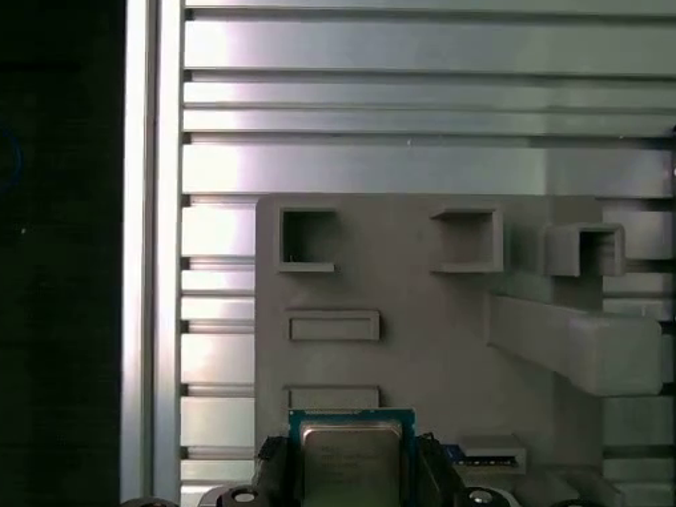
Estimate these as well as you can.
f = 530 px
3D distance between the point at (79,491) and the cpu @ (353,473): 127 centimeters
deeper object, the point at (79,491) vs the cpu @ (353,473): the point at (79,491)
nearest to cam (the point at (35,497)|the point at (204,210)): the point at (204,210)
